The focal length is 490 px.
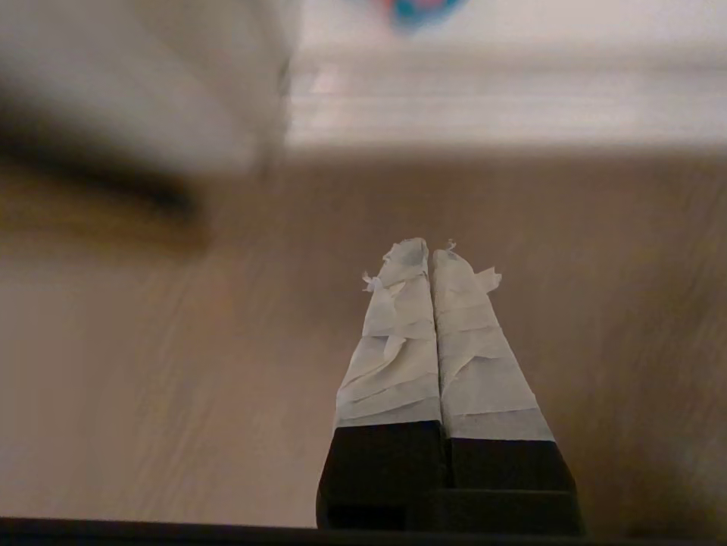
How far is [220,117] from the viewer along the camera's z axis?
43.1 cm

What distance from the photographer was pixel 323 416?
0.622m

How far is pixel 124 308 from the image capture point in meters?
0.624

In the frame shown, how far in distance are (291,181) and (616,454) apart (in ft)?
1.790

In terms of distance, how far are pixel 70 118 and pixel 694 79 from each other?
637 mm

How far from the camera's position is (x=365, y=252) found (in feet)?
2.042

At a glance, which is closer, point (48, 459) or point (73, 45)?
point (73, 45)

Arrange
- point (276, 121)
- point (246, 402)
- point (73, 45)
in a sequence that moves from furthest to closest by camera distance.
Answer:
1. point (246, 402)
2. point (276, 121)
3. point (73, 45)

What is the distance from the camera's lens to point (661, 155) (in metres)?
0.619

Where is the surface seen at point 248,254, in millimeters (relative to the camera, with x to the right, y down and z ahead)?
(-144, -23, 623)

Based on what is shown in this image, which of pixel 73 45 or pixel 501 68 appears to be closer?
pixel 73 45

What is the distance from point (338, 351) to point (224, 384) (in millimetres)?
150

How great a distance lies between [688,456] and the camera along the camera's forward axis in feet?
2.035

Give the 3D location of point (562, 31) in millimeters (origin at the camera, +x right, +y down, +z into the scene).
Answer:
(223, -271, 545)

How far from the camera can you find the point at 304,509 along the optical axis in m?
0.625

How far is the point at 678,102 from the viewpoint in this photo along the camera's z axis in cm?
55.2

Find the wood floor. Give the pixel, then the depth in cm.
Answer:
(650,341), 62.1 cm

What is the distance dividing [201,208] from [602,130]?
489mm
